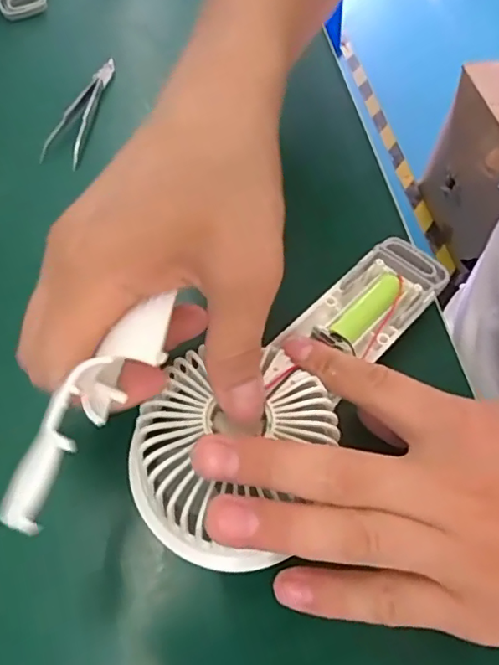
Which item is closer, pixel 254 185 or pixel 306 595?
pixel 254 185

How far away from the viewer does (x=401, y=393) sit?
21.8 centimetres

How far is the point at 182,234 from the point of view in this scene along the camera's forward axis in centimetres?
17.5

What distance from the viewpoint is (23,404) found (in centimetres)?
34.4

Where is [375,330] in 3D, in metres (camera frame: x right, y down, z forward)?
(0.060, -0.002, 0.265)

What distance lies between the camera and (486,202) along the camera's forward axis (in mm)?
1121

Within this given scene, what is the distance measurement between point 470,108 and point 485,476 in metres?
1.120

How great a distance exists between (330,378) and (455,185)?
1.105 m

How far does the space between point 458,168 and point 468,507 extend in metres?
1.126

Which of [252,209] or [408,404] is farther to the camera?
[408,404]

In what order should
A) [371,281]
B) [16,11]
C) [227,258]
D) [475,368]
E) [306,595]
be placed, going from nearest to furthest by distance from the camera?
[227,258]
[306,595]
[371,281]
[475,368]
[16,11]

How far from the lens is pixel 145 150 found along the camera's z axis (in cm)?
18.6

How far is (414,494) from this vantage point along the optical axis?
0.193 metres

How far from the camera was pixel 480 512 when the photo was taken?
0.629 ft

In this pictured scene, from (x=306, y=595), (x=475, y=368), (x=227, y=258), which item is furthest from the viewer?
(x=475, y=368)

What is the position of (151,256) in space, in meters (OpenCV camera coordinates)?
(-0.032, -0.025, 0.174)

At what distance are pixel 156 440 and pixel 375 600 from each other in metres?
0.099

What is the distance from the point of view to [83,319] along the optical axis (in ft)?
0.575

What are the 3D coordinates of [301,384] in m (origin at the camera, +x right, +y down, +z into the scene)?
(0.021, 0.020, 0.226)

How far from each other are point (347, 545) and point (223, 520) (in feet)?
0.137

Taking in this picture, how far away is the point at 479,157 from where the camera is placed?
109.6 centimetres

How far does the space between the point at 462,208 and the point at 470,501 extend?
1135 mm
